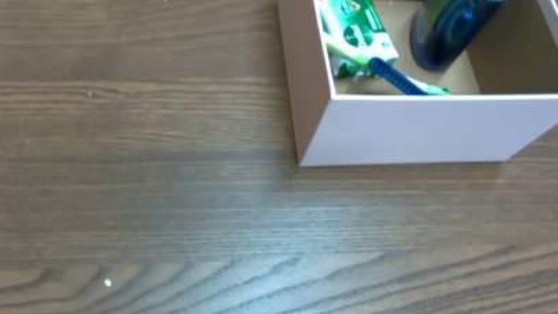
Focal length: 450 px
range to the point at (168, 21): 42.0 cm
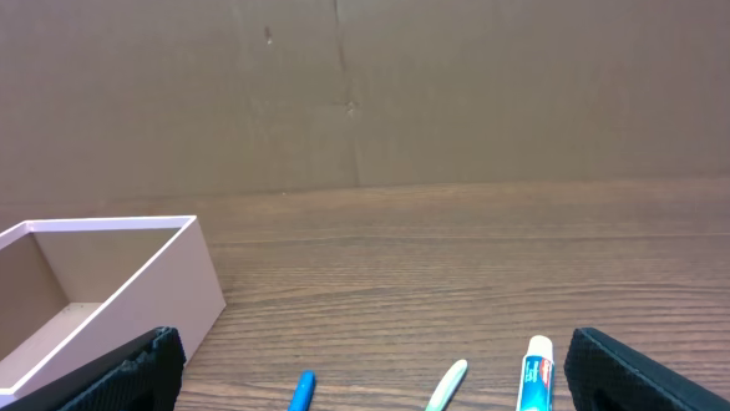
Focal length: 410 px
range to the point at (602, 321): 33.8 cm
